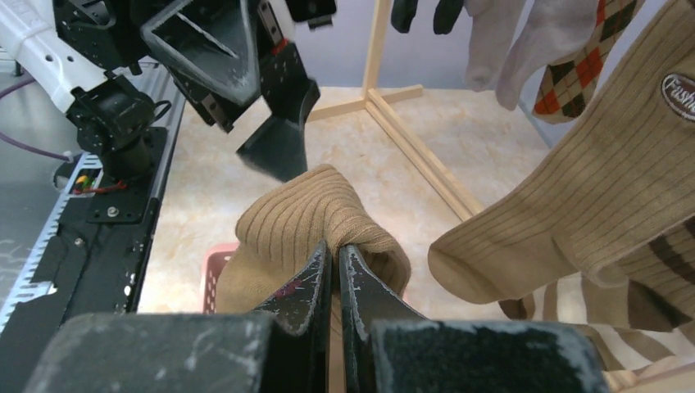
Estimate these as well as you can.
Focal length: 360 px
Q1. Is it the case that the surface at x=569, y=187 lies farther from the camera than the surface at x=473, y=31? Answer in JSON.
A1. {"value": false}

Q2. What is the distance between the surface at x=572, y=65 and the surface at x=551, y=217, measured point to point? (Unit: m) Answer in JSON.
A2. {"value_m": 0.384}

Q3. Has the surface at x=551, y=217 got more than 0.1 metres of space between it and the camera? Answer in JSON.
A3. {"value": true}

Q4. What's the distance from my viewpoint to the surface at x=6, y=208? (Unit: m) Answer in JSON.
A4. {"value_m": 0.473}

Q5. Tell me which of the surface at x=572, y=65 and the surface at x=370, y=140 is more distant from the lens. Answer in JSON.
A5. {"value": "surface at x=370, y=140"}

